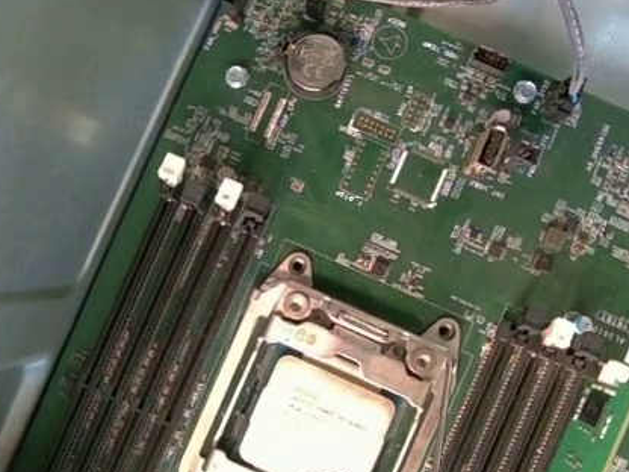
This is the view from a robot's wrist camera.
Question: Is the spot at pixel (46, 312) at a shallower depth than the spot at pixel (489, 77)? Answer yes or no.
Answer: Yes.

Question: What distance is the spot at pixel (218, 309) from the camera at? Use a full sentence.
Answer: The distance between the lens and the spot at pixel (218, 309) is 0.200 metres.

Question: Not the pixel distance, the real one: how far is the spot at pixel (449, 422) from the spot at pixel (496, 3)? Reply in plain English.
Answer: Straight-line distance, the spot at pixel (449, 422) to the spot at pixel (496, 3): 0.155 metres.

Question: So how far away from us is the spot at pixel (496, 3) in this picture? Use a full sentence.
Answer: From the viewpoint of this photo, the spot at pixel (496, 3) is 0.230 metres away.

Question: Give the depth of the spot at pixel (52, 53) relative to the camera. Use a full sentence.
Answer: From where the picture was taken, the spot at pixel (52, 53) is about 0.129 metres away.

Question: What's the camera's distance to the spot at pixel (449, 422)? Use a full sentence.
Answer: The depth of the spot at pixel (449, 422) is 0.204 metres.

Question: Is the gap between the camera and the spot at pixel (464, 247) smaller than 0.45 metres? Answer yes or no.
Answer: Yes.

